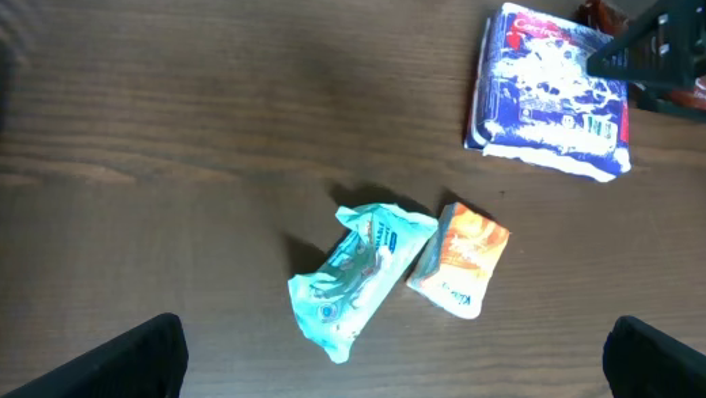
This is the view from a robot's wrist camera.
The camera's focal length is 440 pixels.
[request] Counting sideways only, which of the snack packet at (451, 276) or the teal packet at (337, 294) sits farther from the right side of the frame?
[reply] the teal packet
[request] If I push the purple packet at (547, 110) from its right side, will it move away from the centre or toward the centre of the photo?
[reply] toward the centre
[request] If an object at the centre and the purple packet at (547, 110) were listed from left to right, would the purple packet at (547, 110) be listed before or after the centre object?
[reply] after
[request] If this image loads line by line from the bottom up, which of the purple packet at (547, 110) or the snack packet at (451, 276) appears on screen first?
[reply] the snack packet
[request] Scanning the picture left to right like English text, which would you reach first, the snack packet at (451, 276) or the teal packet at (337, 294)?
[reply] the teal packet
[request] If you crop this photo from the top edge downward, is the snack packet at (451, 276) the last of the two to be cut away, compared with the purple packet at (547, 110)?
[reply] yes
